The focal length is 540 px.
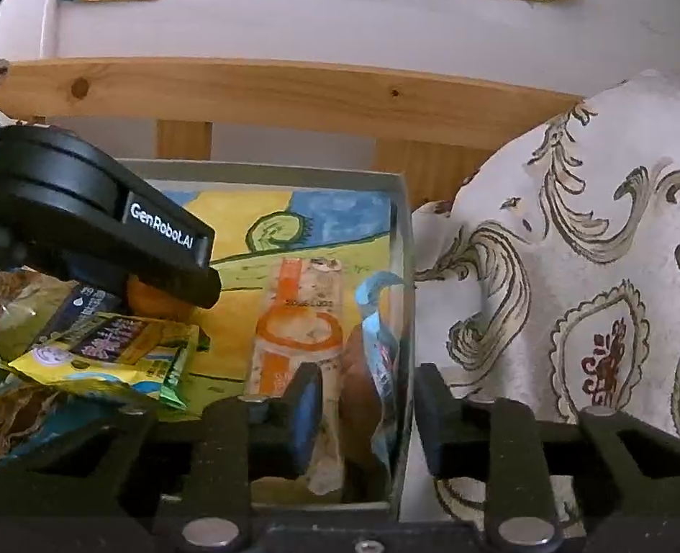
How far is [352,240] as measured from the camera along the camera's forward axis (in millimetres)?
324

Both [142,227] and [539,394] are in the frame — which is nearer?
[142,227]

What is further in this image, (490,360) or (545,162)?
(545,162)

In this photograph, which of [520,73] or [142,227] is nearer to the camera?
[142,227]

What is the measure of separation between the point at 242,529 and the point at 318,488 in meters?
0.09

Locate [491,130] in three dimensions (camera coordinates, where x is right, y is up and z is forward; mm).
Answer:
(118, 114, 402)

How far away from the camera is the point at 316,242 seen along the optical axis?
323mm

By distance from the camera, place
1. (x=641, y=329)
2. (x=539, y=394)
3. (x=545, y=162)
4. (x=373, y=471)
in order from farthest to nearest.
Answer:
(x=545, y=162) > (x=539, y=394) > (x=641, y=329) > (x=373, y=471)

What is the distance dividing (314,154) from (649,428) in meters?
0.38

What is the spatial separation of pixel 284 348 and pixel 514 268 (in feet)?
0.37

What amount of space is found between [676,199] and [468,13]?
31.7 cm

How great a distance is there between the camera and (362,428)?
0.16 meters

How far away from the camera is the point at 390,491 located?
14.0 centimetres

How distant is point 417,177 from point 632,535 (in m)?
0.39

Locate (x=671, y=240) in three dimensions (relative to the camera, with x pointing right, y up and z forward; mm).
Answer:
(131, 13, 184)

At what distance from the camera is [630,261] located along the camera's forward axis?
20.7 centimetres

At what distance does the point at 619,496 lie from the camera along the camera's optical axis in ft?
0.20

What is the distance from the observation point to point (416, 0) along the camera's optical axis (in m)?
0.44

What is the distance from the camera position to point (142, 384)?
144 millimetres

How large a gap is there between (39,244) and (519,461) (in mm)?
154

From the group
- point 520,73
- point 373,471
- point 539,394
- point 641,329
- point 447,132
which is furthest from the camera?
point 520,73

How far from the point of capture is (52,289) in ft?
0.83

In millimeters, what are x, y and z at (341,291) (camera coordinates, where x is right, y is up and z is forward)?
(1, -6, 231)
